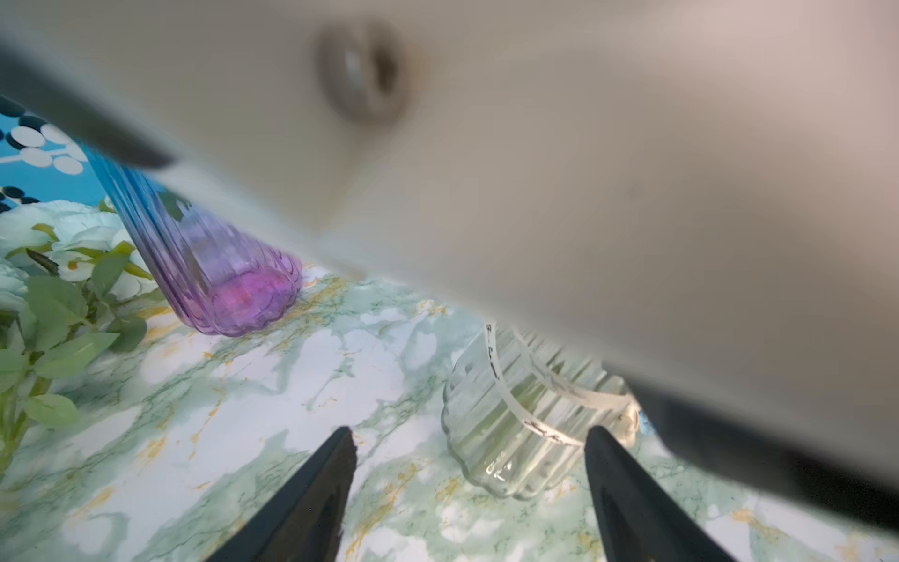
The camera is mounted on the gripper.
Prompt: In the direction the gripper is pointing, how far off is the purple vase?
A) 31 cm
B) 16 cm
Response: B

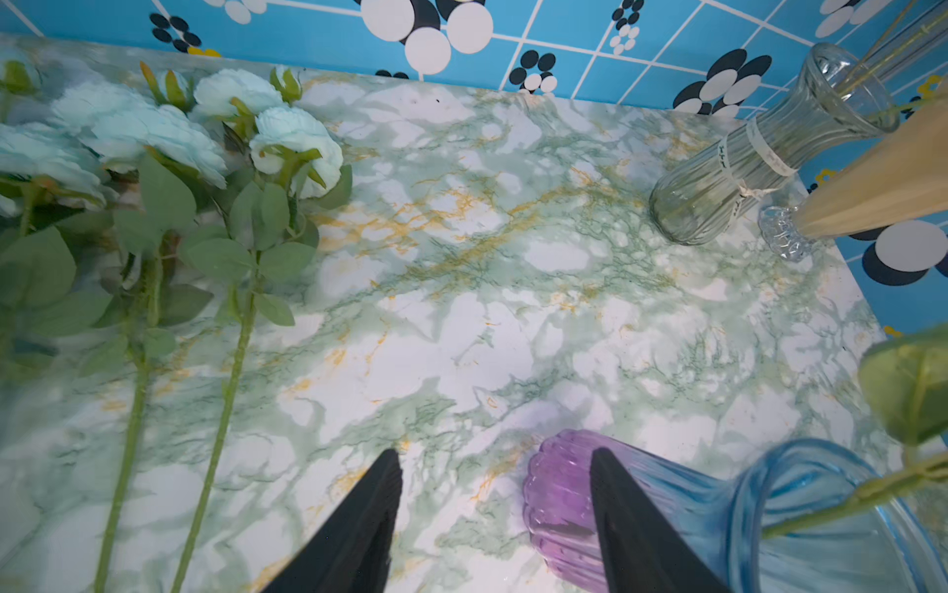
Prompt: In the direction the gripper is pointing, how far off is the green stem at [248, 316]?
A) 32 cm
B) 16 cm
C) 22 cm
Response: B

